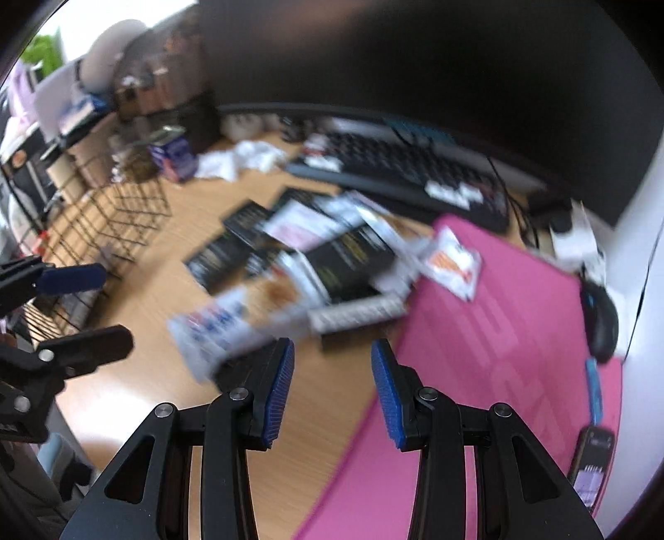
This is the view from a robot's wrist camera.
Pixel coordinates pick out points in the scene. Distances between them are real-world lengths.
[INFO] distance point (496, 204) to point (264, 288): 29.2 centimeters
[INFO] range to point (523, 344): 18.9 centimeters
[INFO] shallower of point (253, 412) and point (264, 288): point (253, 412)
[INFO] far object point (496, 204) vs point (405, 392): point (496, 204)
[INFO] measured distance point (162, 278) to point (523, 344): 38.6 centimeters
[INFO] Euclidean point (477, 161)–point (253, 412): 42.7 centimeters
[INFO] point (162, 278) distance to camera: 24.6 centimeters
